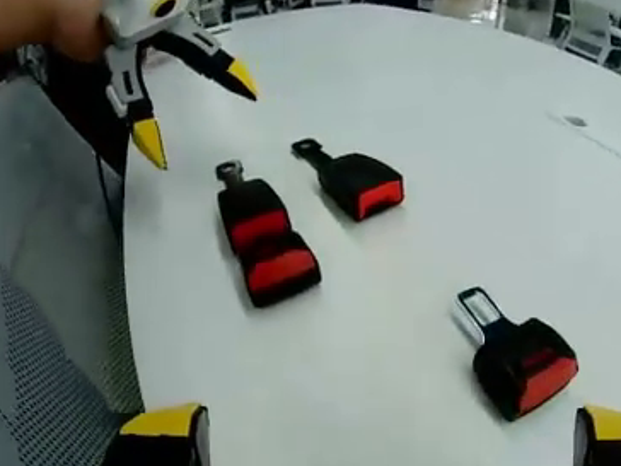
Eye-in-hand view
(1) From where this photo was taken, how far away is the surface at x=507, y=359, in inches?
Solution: ~6.4 inches
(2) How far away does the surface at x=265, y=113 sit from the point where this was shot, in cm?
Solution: ~51.4 centimetres
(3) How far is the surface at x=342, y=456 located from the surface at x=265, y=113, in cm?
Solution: ~46.5 centimetres
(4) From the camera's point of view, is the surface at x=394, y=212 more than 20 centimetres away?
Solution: yes
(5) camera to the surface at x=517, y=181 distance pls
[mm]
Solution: ~334 millimetres
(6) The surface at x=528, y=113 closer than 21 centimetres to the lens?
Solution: no
